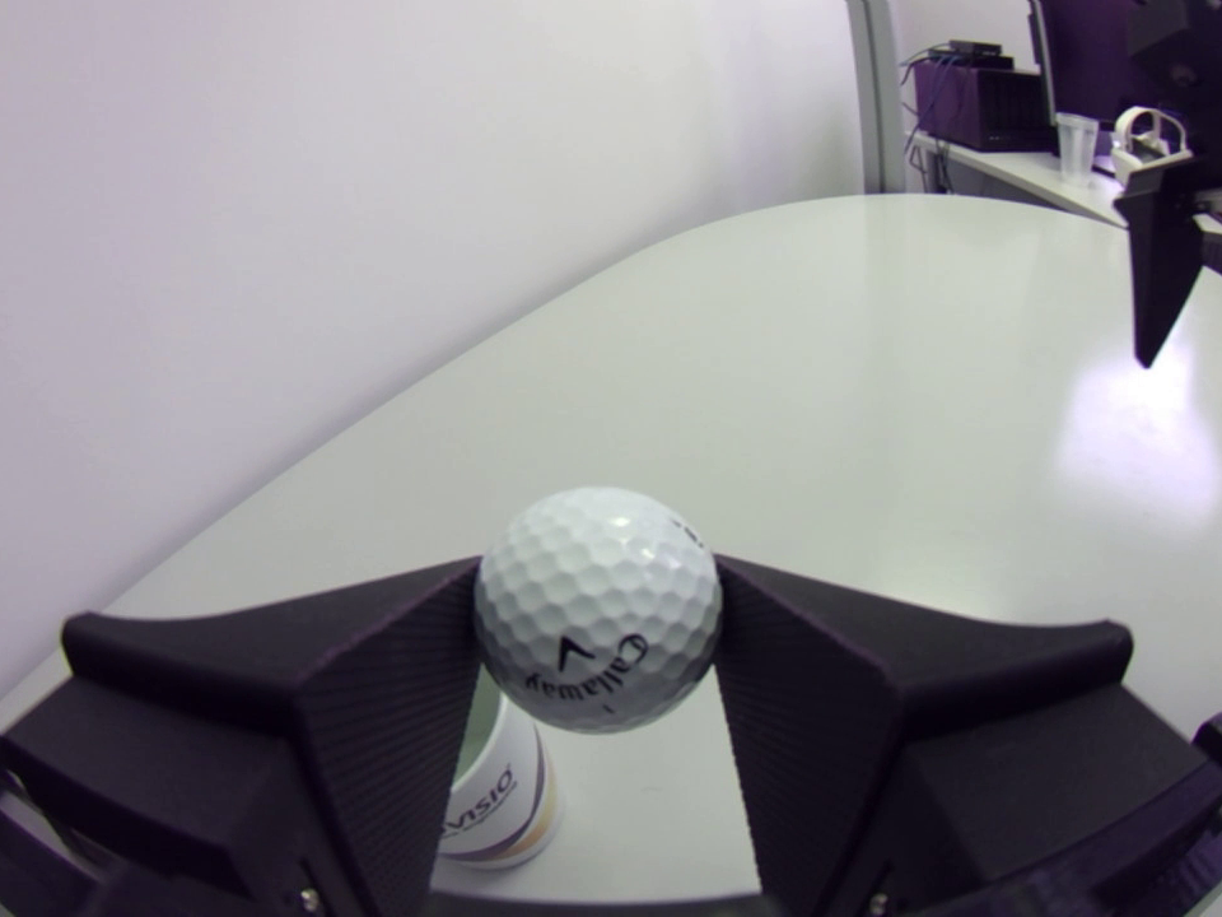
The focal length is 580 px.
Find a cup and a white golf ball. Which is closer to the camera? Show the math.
Cup: at (502, 817), depth ≈ 15.4 cm
White golf ball: at (598, 583), depth ≈ 10.0 cm
Comparison: 10.0 < 15.4
Closer to the camera: white golf ball
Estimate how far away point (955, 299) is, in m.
0.478
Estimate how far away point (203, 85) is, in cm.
33.5
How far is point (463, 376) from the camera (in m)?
0.549
